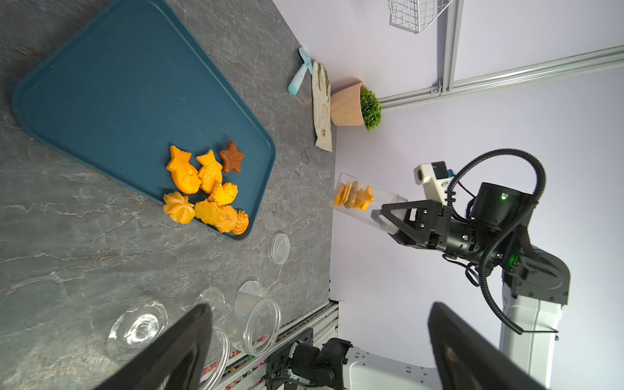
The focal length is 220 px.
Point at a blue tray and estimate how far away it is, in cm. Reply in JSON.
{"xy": [128, 92], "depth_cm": 25.3}
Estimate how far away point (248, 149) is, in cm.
42.2
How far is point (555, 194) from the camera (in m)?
0.61
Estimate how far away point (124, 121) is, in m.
0.25
